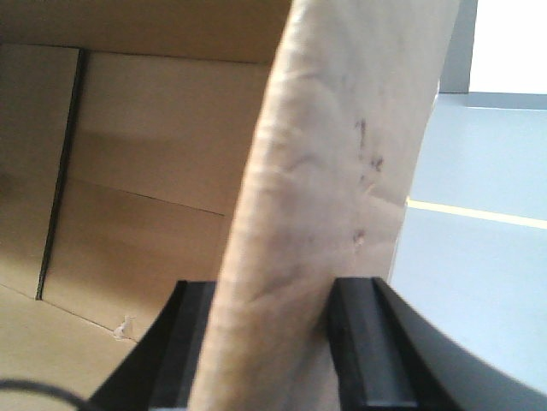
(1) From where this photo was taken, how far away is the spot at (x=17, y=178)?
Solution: 44.5 centimeters.
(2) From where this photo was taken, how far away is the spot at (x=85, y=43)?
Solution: 39.0 centimeters.
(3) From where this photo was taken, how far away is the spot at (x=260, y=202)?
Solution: 7.2 centimeters.
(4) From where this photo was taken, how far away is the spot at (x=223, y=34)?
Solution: 31.1 centimeters.
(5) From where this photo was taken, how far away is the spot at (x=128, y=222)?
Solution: 38.9 centimeters.
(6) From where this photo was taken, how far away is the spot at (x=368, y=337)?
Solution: 8.2 centimeters.
